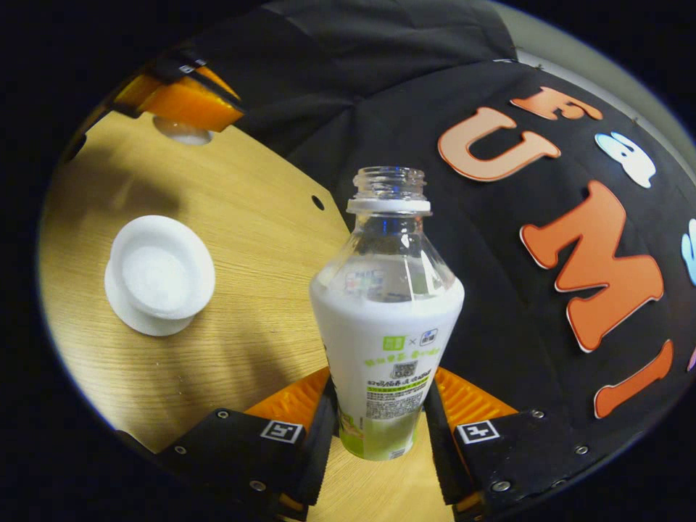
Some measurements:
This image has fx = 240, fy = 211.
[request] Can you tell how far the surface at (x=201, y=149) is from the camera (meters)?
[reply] 0.310
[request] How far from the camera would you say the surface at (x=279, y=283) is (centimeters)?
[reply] 29.8
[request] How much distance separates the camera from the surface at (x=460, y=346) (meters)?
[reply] 0.397
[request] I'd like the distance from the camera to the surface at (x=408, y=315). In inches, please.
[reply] 2.7
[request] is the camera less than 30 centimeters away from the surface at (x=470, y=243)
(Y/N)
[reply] N.
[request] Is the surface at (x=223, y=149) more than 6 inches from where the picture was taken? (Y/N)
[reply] Y.
